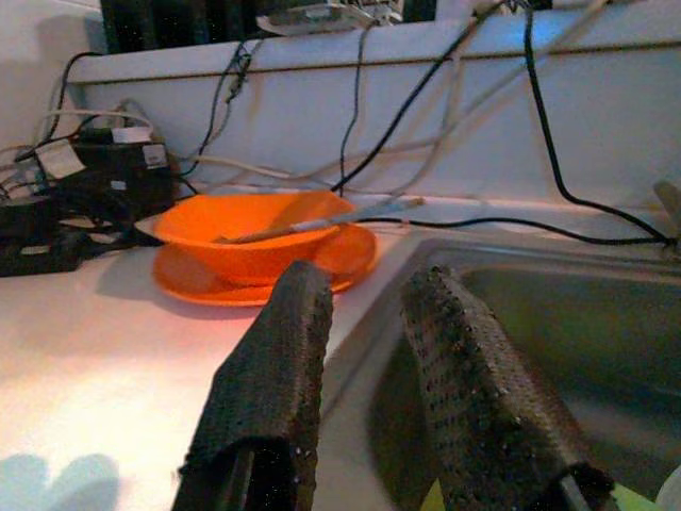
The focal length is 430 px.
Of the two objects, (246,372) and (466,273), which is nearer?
(246,372)

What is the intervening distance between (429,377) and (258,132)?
57.7cm

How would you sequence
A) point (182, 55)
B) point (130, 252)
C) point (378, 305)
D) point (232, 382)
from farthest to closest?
point (182, 55), point (130, 252), point (378, 305), point (232, 382)

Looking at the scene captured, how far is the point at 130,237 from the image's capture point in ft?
1.688

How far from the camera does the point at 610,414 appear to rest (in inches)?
16.96

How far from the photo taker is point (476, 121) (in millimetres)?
482

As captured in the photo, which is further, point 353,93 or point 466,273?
point 353,93

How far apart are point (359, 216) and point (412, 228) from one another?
0.210 m

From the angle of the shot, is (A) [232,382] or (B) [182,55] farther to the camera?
(B) [182,55]

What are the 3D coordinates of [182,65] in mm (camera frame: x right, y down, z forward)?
(-232, -269, 622)

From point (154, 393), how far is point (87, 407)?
0.122 ft

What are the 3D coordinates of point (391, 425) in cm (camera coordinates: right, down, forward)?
(3.0, 10.6, 25.4)

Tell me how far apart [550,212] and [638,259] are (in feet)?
0.330

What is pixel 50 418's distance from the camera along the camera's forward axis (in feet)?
0.792

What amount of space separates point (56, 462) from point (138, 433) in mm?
38

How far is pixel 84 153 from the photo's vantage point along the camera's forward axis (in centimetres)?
60.8

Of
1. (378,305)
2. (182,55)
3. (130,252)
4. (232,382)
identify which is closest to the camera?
(232,382)

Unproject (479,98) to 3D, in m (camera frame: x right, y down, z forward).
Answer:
(0.153, -0.165, 0.468)

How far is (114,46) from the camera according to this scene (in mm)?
720

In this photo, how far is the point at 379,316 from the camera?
13.34 inches

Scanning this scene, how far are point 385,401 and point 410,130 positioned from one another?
1.145 feet

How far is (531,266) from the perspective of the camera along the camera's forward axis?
1.417 feet

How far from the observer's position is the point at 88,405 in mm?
252
